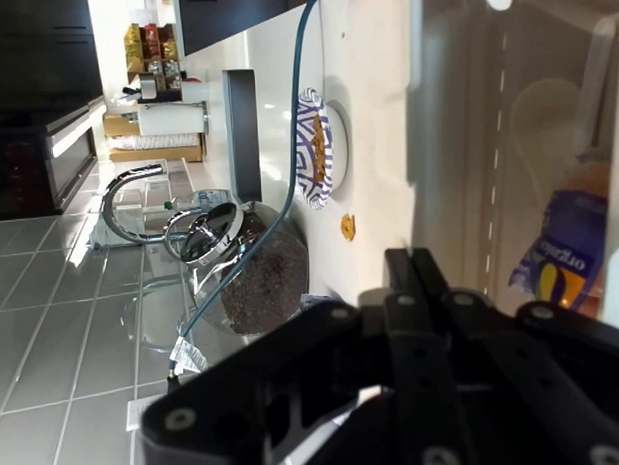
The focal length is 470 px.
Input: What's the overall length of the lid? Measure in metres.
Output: 0.123
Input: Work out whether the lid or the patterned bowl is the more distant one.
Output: lid
